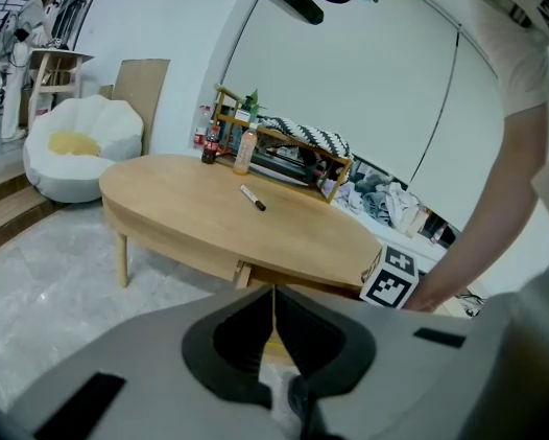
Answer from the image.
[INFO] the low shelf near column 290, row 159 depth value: 1458 mm
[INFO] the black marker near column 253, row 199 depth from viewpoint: 484 mm
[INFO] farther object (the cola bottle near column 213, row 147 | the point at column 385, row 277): The cola bottle near column 213, row 147
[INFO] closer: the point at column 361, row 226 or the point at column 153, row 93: The point at column 361, row 226
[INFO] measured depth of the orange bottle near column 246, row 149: 610 mm
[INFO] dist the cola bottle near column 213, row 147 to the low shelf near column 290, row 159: 985 mm
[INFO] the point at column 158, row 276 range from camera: 600 mm
